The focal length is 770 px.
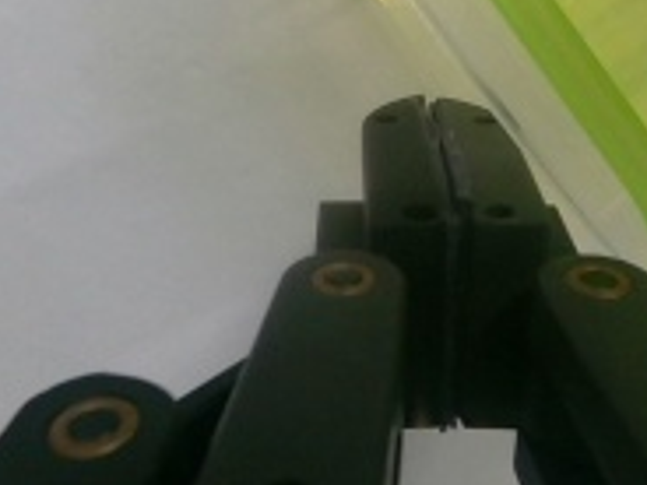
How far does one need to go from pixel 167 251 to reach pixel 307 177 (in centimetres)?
2.6

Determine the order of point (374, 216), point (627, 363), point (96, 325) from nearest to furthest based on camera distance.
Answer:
point (627, 363)
point (374, 216)
point (96, 325)

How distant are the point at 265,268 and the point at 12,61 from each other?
52 millimetres

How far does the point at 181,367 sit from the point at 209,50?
5.2 centimetres

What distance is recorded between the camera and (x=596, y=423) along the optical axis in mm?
62

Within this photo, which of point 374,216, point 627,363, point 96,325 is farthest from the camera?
point 96,325

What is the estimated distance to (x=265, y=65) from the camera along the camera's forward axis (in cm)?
13.0

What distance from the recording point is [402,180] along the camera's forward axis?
89 mm

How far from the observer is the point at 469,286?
0.083 m

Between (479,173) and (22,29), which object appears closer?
(479,173)

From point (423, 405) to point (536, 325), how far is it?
0.057 feet

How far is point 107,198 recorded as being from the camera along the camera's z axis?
12.2 centimetres

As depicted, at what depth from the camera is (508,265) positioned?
82mm

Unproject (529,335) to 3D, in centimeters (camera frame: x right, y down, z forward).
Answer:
(2.2, 1.0, 8.1)

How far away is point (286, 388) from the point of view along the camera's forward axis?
0.063 metres

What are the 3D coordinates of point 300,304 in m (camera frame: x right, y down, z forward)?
(-0.002, 0.006, 0.073)

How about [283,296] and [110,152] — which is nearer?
[283,296]

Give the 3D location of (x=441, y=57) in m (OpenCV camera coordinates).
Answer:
(0.020, -0.032, 0.129)

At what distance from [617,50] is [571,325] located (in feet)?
0.314

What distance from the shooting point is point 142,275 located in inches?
4.79

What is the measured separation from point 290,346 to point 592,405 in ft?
0.085

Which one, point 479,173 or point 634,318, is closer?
point 634,318

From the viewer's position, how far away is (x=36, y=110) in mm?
122
